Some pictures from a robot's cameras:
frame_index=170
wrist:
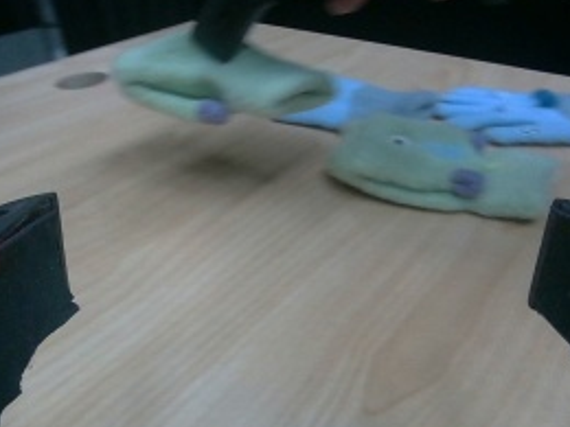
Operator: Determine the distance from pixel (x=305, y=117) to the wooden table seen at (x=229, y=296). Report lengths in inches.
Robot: 6.9 inches
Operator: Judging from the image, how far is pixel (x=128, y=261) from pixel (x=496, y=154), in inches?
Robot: 8.2 inches
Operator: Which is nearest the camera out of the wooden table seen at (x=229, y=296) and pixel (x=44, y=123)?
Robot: the wooden table seen at (x=229, y=296)
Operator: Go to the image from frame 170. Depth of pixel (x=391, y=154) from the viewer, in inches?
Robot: 10.2 inches
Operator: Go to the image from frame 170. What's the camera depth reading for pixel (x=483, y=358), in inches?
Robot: 7.1 inches
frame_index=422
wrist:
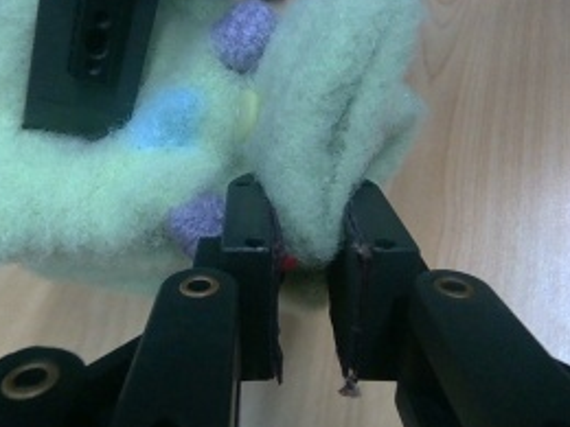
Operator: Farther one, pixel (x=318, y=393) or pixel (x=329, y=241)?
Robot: pixel (x=318, y=393)
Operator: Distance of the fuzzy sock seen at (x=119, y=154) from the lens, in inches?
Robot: 3.6 inches
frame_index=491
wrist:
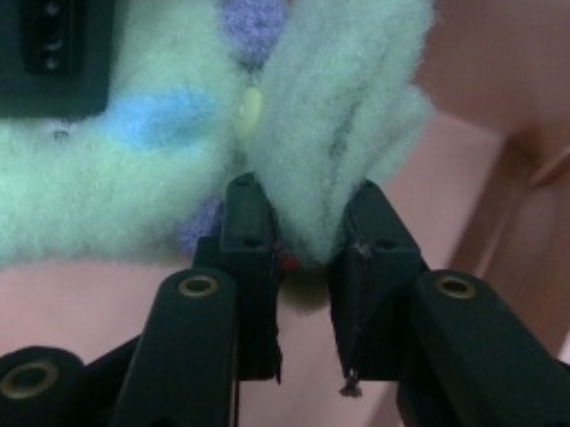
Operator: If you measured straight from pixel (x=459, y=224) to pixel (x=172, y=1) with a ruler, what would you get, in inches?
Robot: 4.9 inches
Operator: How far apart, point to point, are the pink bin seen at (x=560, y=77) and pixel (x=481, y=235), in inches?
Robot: 2.3 inches
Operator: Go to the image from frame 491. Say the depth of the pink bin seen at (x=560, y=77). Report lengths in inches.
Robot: 5.1 inches
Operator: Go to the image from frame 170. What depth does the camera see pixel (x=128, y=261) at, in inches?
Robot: 8.8 inches
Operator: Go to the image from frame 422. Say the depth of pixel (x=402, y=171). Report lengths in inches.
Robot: 8.0 inches
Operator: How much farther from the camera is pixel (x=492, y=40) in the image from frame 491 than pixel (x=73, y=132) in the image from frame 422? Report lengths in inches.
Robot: 1.5 inches
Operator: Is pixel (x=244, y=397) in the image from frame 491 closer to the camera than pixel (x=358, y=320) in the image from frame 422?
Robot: no
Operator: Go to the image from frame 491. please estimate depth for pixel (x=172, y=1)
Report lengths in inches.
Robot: 3.5 inches
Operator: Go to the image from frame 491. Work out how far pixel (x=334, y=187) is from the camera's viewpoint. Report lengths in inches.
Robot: 3.5 inches
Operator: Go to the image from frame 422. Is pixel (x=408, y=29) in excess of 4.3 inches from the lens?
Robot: no
